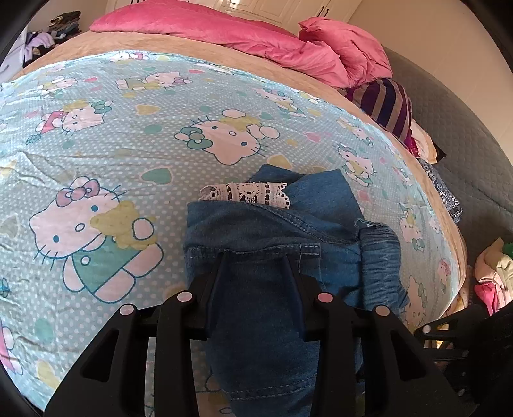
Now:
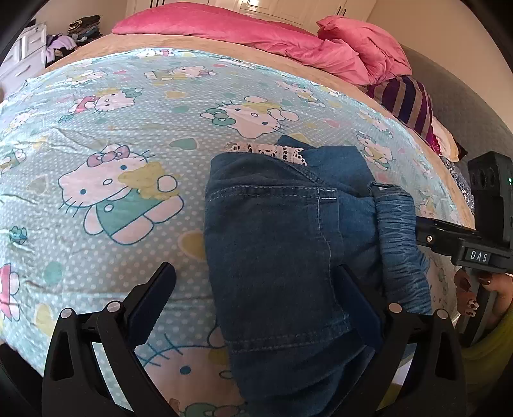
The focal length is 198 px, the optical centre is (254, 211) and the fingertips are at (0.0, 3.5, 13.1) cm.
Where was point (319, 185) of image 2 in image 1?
[301, 240]
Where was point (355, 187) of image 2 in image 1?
[340, 220]
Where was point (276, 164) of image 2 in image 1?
[259, 213]
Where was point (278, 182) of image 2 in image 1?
[260, 245]
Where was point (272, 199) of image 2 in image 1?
[255, 260]
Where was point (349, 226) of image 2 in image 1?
[333, 277]
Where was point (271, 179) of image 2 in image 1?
[253, 241]
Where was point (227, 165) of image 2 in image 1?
[206, 219]
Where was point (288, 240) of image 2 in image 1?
[273, 301]
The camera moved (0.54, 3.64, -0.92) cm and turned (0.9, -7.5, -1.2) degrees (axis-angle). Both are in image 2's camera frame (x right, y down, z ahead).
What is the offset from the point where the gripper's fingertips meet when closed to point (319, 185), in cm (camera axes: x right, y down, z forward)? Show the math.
Match in image 1: (301, 240)
Lens distortion: small
Corrected for the turn = (301, 240) rotated by (-0.9, 7.5, 1.2) degrees = (329, 246)
Shift in y = 246 - 185 = 61 px
Pixels from centre = 246 - 211 = 35 px
Depth = (focal length × move down - pixels from centre × move ahead) / shift = (198 × 3.64 - 35 × (-0.92)) / 61 = (720.72 - (-32.2)) / 61 = 752.92 / 61 = 12.3 cm
Right of the camera ≈ 4.2 cm
Down from the camera ≈ -1.7 cm
Offset = (right, down, depth) - fingertips = (4.2, -1.7, 12.3) - (0.0, 3.5, 13.1) = (4.2, -5.2, -0.8) cm
Between the fingers? no
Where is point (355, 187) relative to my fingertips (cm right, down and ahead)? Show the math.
Match in image 1: (340, 220)
Lens distortion: too large to triangulate
Depth ≈ 17.4 cm
Right of the camera ≈ 9.8 cm
Down from the camera ≈ -2.3 cm
Offset = (right, down, depth) - fingertips = (9.8, -2.3, 17.4) - (0.0, 3.5, 13.1) = (9.8, -5.8, 4.3) cm
Between the fingers? no
